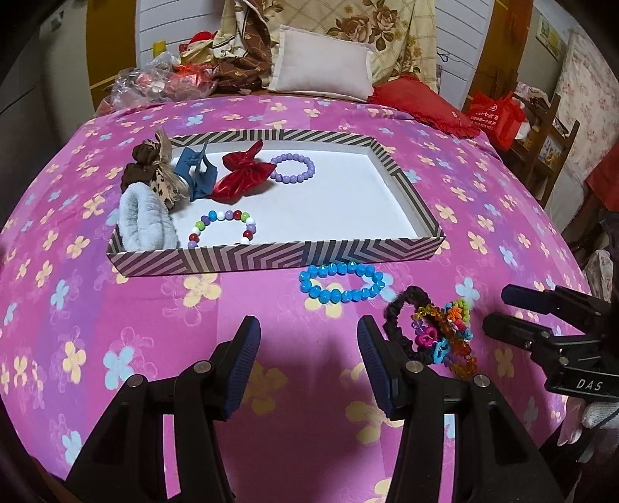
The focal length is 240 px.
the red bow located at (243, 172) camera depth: 263 mm
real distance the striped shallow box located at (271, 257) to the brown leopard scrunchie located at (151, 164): 195 mm
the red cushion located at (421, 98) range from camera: 630 mm
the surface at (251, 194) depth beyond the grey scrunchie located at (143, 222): 99 mm
